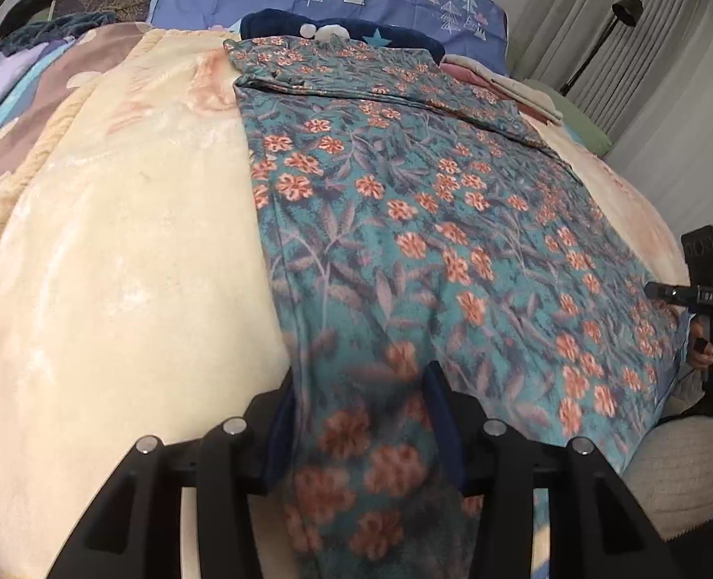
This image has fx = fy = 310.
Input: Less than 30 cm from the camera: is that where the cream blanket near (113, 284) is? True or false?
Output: true
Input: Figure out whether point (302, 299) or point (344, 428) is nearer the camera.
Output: point (344, 428)
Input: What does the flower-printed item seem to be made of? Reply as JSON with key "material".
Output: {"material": "fabric"}
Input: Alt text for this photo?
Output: A black gripper reaches toward a teal floral cloth spread out on a bed.
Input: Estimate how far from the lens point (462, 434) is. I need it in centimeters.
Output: 7.4 cm
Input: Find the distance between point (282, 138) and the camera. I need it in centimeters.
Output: 17.3 cm
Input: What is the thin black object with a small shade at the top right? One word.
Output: Lamp
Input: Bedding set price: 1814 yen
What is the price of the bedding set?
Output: The bedding set costs 1814 yen.
